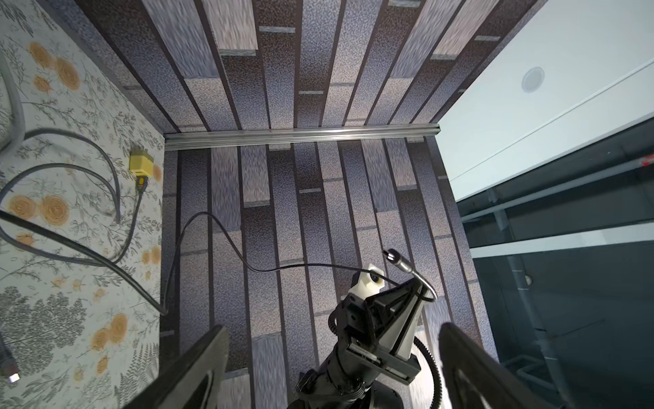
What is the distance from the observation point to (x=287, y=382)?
0.610 metres

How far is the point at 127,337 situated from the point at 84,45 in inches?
19.76

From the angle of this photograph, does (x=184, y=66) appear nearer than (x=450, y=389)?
No

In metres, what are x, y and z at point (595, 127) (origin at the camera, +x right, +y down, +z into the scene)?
(1.470, -0.391, 1.269)

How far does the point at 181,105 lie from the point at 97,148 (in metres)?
0.259

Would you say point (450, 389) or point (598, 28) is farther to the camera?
point (598, 28)

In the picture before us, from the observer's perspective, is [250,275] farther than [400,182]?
No

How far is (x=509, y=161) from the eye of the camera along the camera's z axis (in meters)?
1.744

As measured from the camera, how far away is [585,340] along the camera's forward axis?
2004mm

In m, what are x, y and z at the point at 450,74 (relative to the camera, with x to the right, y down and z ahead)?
(0.355, -0.357, 0.681)

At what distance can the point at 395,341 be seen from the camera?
25.0cm

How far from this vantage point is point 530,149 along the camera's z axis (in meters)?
1.593

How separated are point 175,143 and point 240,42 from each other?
394mm

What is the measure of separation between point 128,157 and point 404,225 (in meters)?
0.760

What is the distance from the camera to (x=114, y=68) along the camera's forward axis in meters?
0.478

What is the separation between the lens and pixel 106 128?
425 mm

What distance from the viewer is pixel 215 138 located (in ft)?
2.396
